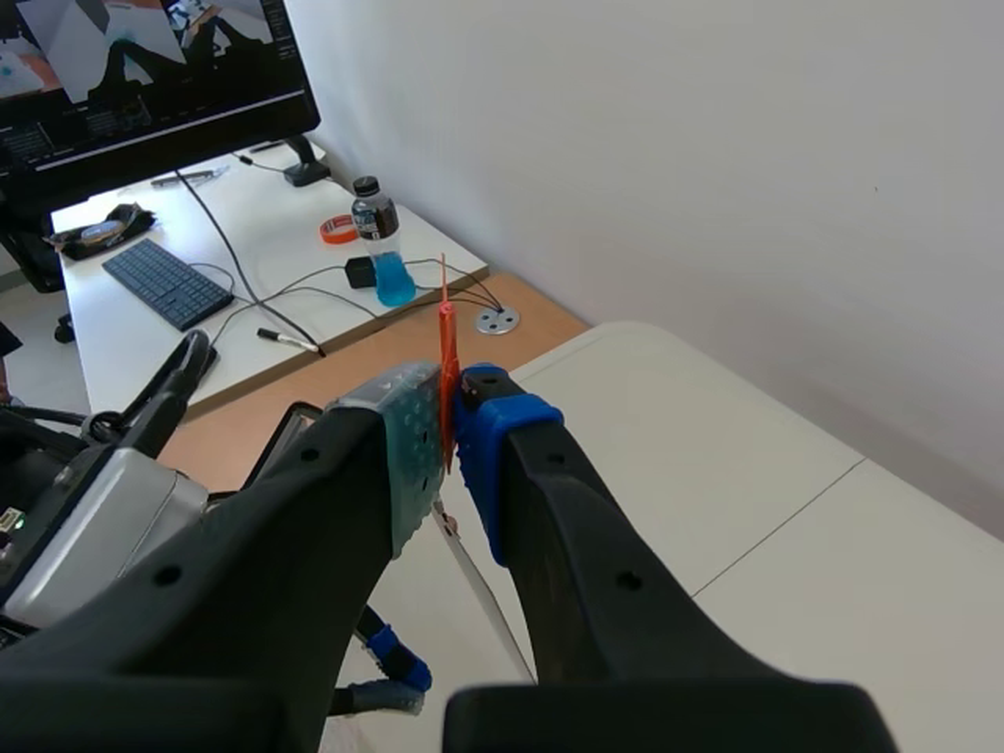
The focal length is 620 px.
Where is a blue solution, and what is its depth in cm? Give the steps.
Position in the image: (396, 286)
Endpoints: (383, 253), (400, 303)
Size in the image = √((400 - 383)² + (303 - 253)²) = 53 px
Real size ≈ 9.5 cm
Depth = focal length × real size / size in the image = 620 × 9.5 / 53 = 111.1 cm
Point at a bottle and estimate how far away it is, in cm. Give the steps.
Position in the image: (374, 212)
Endpoints: (362, 177), (403, 303)
Size in the image = √((403 - 362)² + (303 - 177)²) = 133 px
Real size ≈ 22.6 cm
Depth = focal length × real size / size in the image = 620 × 22.6 / 133 = 105.4 cm
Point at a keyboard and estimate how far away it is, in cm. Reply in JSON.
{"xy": [154, 275], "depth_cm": 124.8}
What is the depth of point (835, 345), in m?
0.614
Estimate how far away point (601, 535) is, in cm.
7.3
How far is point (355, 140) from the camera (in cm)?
148.4
